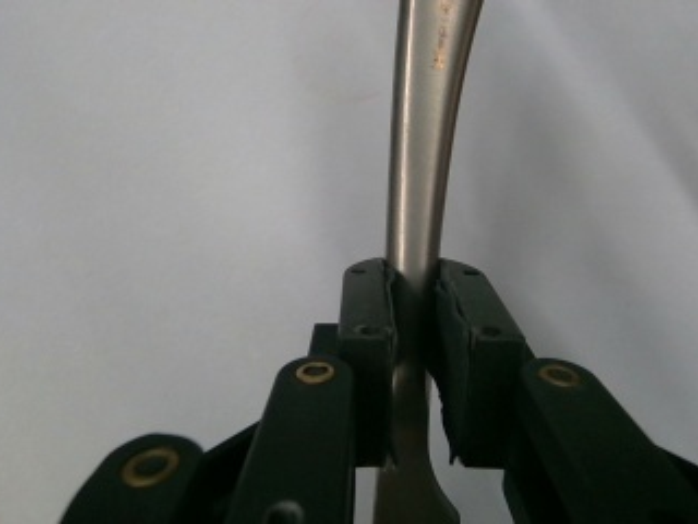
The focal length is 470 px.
[request] please estimate depth for the metal utensil at 422,164
a) 15.9cm
b) 8.2cm
[reply] b) 8.2cm
[request] So how far away from us is the spot at pixel 417,437 in this picture?
a) 18.1cm
b) 4.3cm
c) 37.2cm
d) 8.8cm
[reply] d) 8.8cm
[request] Depth of the spot at pixel 5,241 from the viewer?
a) 15.5cm
b) 29.6cm
[reply] a) 15.5cm
[request] Camera-to-spot at pixel 679,276 range?
a) 6.7cm
b) 1.6cm
c) 3.3cm
d) 13.7cm
[reply] d) 13.7cm
[request] The metal utensil at 422,164 to the spot at pixel 443,260, how far?
a) 2.0cm
b) 1.0cm
[reply] a) 2.0cm
